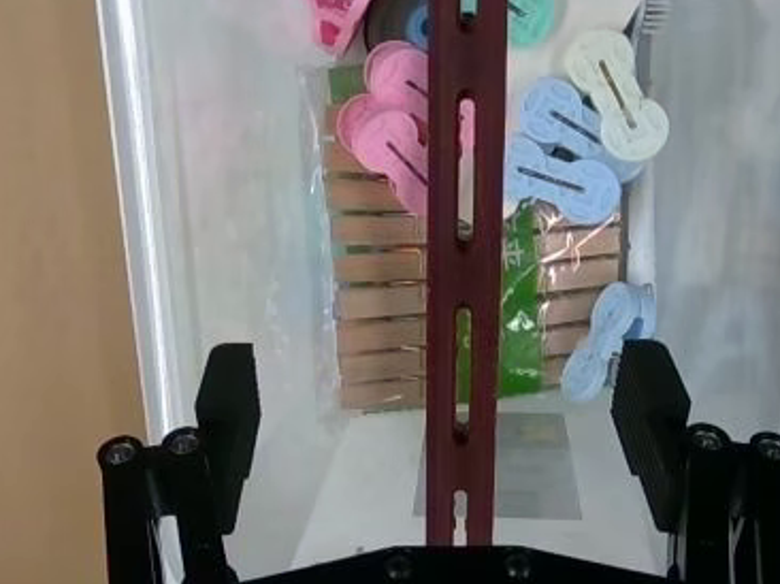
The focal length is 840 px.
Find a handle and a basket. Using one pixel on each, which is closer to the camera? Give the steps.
Handle: pixel (459, 90), depth ≈ 18.2 cm
Basket: pixel (118, 90), depth ≈ 22.6 cm
Compare the depths: 18.2 < 22.6
Answer: handle
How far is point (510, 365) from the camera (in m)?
0.36
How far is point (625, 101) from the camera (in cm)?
30.9
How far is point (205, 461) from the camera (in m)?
0.15
